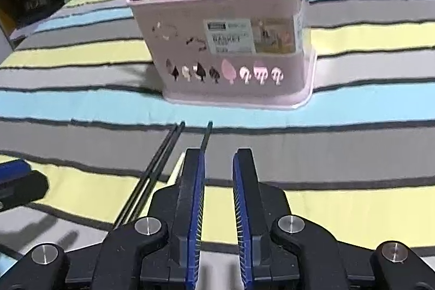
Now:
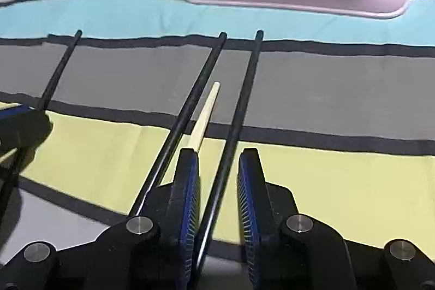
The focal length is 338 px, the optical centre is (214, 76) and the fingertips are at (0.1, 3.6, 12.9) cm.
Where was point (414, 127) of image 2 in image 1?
[298, 175]
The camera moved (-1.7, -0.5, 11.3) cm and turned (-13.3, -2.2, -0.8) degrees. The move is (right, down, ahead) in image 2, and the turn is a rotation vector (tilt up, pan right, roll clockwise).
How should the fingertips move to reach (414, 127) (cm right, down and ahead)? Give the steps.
In image 1: (298, 175)
Lens distortion: too large to triangulate
Depth ≈ 12.5 cm
Right of the camera ≈ 8.5 cm
Down from the camera ≈ 2.2 cm
From the fingertips = (right, down, depth) - fingertips = (8.5, 2.2, 12.5) - (0.1, 3.6, 12.9) = (8.4, -1.4, -0.4) cm
Between the fingers? no
